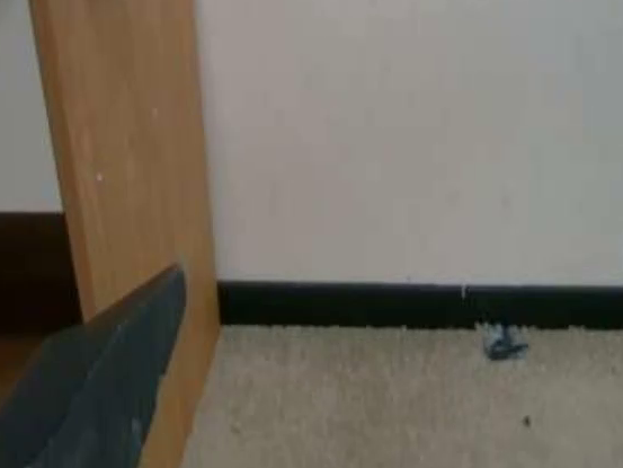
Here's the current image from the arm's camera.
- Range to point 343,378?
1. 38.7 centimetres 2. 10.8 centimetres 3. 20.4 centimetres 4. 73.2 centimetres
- 4. 73.2 centimetres
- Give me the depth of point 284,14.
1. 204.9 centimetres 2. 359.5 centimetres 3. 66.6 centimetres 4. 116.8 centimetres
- 3. 66.6 centimetres
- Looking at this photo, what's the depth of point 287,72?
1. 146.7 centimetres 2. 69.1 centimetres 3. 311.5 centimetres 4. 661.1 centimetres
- 2. 69.1 centimetres
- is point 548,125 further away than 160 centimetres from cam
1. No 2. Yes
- 1. No
